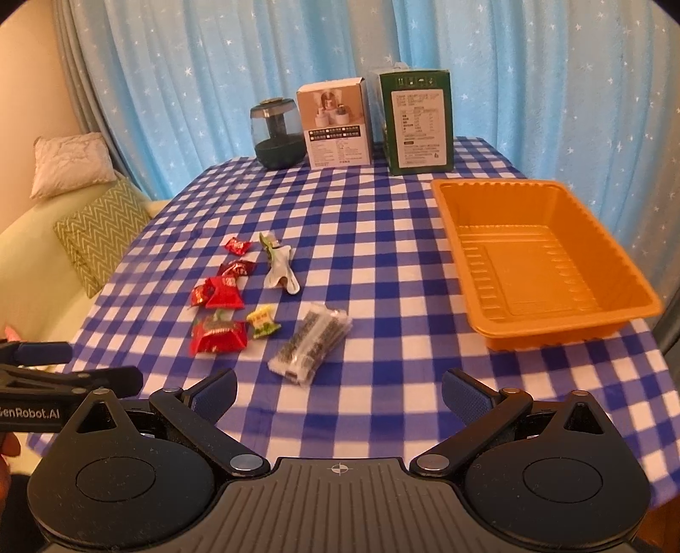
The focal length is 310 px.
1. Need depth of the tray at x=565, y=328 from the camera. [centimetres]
That's 20.7 centimetres.
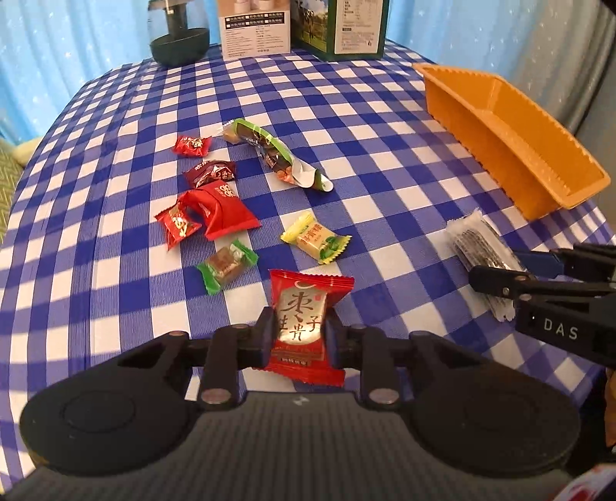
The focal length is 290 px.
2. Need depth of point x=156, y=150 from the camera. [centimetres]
That's 28.8 centimetres.
